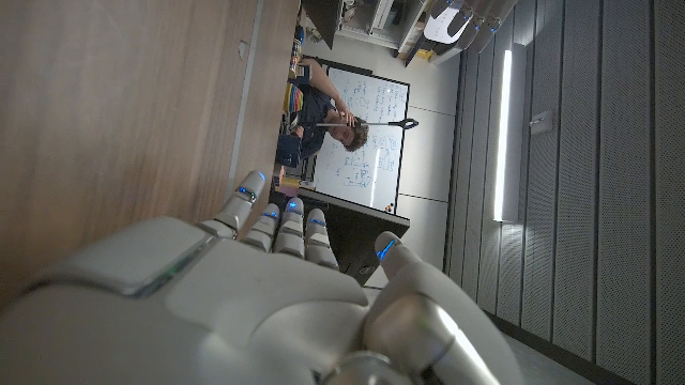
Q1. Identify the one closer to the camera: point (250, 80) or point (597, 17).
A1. point (250, 80)

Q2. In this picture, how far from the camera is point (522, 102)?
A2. about 1.72 m

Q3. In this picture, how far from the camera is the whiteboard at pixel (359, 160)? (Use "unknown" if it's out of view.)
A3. about 2.11 m

